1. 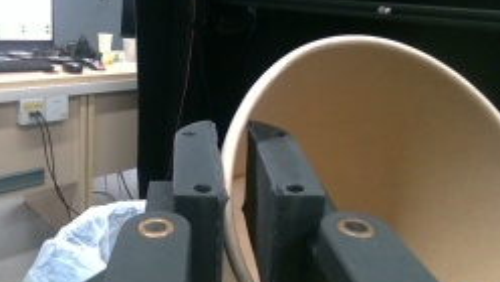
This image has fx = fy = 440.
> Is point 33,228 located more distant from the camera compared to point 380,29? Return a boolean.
True
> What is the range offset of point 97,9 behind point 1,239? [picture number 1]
253 cm
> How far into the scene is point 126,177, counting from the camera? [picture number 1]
205 cm
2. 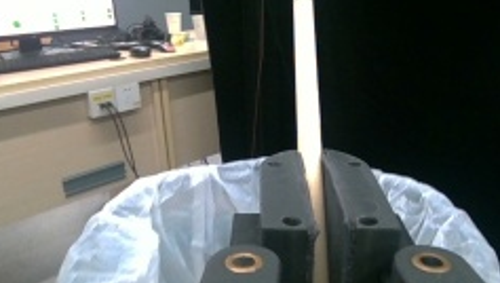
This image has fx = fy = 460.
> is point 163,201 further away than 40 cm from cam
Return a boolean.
False
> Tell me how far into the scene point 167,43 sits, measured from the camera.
178 cm
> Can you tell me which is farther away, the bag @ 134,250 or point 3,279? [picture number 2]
Point 3,279
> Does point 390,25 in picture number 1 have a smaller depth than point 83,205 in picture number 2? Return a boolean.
True
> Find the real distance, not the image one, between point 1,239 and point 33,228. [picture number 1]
15 cm
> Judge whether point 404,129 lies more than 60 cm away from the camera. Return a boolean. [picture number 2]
True
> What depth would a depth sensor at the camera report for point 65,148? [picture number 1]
150 cm
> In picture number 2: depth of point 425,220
29 cm
